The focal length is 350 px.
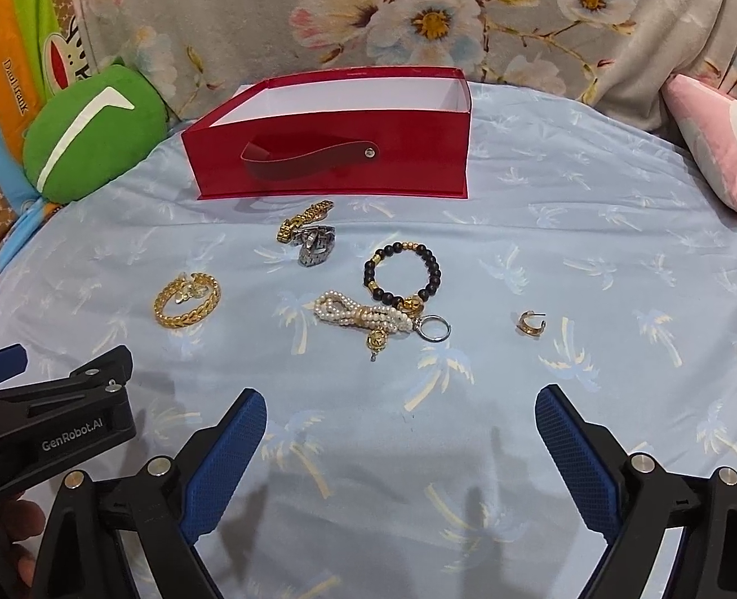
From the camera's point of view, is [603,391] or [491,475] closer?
[491,475]

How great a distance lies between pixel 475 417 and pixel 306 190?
0.959 ft

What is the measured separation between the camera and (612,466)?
0.061 m

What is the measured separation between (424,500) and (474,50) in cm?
69.1

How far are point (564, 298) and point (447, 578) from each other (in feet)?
0.655

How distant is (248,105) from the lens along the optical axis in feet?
1.520

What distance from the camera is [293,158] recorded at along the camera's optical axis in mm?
308

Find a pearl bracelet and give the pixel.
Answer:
(363, 317)

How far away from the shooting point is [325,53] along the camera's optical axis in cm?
54.6

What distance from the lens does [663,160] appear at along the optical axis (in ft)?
1.341

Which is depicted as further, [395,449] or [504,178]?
[504,178]

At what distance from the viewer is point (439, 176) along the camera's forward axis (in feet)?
1.073

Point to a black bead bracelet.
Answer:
[403,279]

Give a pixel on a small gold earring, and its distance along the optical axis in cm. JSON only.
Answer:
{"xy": [528, 328], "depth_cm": 21.0}

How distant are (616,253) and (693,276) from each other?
9.4 centimetres

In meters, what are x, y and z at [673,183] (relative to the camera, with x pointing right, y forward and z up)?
(0.468, 0.364, 0.182)

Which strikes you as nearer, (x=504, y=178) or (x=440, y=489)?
(x=440, y=489)

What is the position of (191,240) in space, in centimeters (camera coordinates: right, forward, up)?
(-17.9, 31.6, 5.8)

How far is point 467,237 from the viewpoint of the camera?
0.282 metres

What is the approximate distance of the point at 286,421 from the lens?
0.596ft
